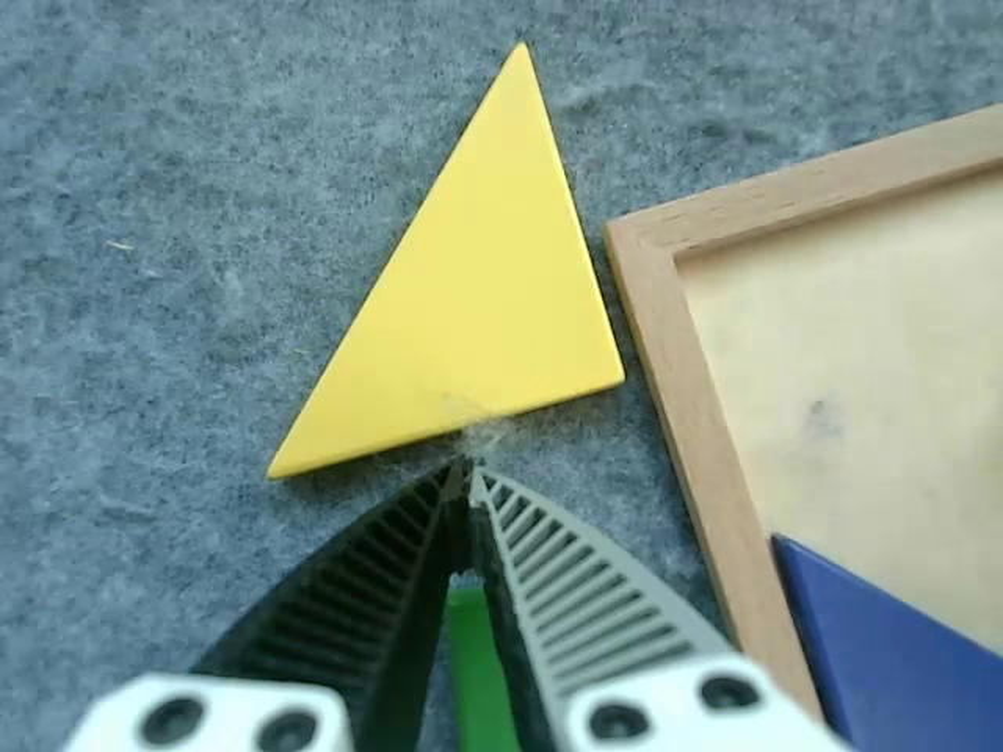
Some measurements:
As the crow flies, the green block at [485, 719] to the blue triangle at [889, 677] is 2.7 in.
